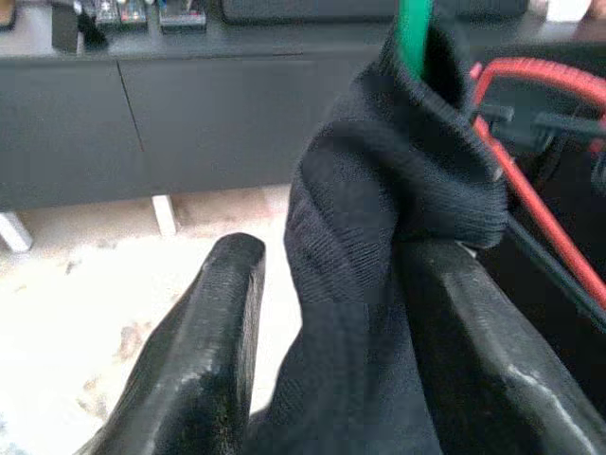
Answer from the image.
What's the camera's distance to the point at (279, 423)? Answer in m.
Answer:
0.079
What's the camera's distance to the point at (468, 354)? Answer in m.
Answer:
0.061
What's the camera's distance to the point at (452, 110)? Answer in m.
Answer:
0.069
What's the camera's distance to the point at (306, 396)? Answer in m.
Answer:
0.079
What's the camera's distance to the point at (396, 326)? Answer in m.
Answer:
0.090
